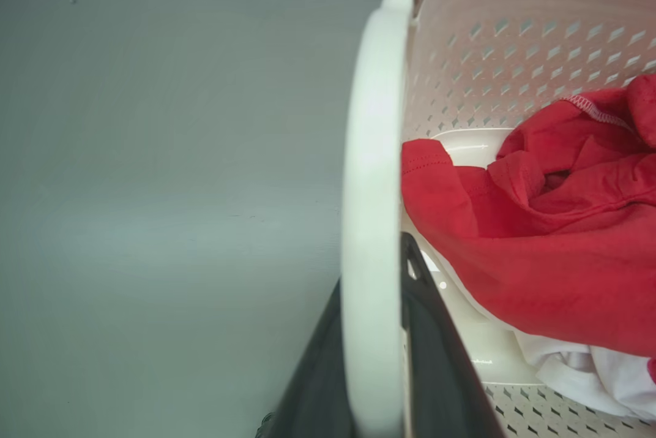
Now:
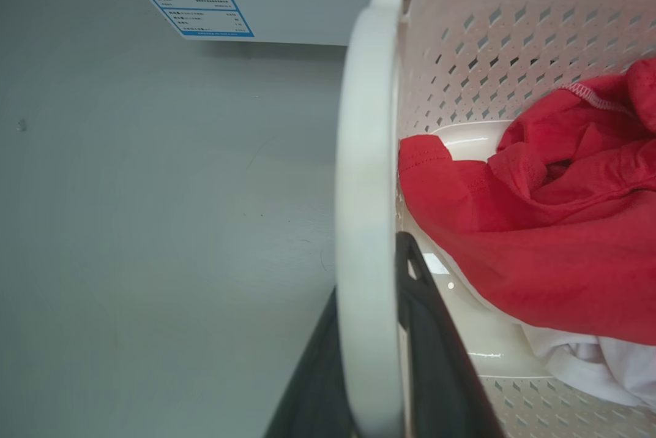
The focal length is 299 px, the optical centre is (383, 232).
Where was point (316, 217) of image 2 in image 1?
[301, 55]
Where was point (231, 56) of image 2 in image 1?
out of view
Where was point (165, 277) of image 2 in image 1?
[214, 87]
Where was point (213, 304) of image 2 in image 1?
[243, 102]
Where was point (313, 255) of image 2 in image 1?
[301, 75]
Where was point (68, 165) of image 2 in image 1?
[148, 24]
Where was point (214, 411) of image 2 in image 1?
[246, 160]
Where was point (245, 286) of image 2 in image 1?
[261, 92]
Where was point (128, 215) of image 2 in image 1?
[188, 53]
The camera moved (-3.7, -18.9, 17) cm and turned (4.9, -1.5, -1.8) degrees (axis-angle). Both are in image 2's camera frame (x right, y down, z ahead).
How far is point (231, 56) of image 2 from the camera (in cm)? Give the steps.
In image 1: out of view, so can't triangulate
Depth ≈ 23.8 cm
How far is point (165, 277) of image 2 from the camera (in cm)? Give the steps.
In image 1: (214, 87)
Lens distortion: small
Without the rotation = (214, 87) rotated by (-4.9, 1.5, 1.8) degrees = (234, 114)
Parallax in y = 114 − 277 = -163 px
Pixels from centre = 114 − 232 = -118 px
Depth = (focal length × move down − pixels from centre × move ahead) ÷ parallax = (299 × (-18.9) − (-118) × 17) ÷ (-163) = (-5651.1 − (-2006)) ÷ (-163) = -3645.1 ÷ (-163) = 22.4 cm
